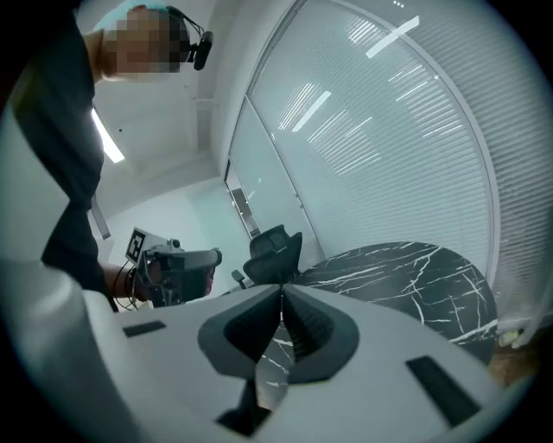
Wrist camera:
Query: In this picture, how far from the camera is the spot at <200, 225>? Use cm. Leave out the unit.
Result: 236.4
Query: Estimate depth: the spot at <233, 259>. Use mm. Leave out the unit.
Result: 2439
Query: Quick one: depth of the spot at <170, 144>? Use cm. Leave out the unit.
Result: 231.5
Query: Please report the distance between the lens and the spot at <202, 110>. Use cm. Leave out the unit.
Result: 183.2
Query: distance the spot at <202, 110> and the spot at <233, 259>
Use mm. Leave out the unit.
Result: 2977
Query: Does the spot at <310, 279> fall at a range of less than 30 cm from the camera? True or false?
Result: False
